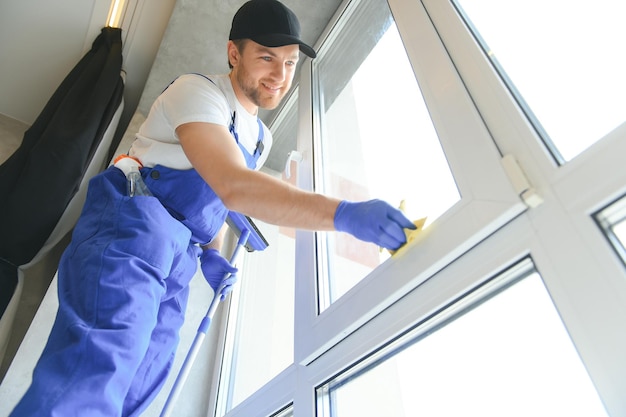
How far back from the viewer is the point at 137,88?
9.25 feet

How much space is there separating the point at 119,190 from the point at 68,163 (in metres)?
0.96

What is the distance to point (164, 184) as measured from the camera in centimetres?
131

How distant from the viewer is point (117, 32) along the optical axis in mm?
2512

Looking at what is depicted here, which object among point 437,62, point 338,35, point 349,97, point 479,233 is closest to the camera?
point 479,233

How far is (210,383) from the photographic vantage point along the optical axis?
1910mm

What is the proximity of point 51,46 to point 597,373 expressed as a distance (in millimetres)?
3032

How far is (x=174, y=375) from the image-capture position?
1854 mm

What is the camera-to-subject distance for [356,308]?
104 centimetres

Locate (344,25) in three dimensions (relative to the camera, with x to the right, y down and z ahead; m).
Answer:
(0.16, -0.90, 2.11)

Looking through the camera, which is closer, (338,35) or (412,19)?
(412,19)

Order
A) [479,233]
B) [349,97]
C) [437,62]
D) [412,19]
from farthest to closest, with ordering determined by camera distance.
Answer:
[349,97] > [412,19] > [437,62] > [479,233]

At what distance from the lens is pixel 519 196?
73cm

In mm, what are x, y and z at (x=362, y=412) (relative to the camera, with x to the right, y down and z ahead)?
(122, 502, 1054)

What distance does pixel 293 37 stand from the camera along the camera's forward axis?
56.6 inches

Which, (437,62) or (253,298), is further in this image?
(253,298)

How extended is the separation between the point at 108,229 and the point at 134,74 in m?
1.94

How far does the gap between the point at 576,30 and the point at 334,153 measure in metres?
0.98

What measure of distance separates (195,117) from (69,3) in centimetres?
182

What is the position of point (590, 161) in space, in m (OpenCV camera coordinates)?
(0.43, -0.07, 0.66)

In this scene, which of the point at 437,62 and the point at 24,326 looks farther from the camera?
the point at 24,326

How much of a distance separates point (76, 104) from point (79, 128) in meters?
0.21

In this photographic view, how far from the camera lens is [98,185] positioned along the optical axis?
130cm
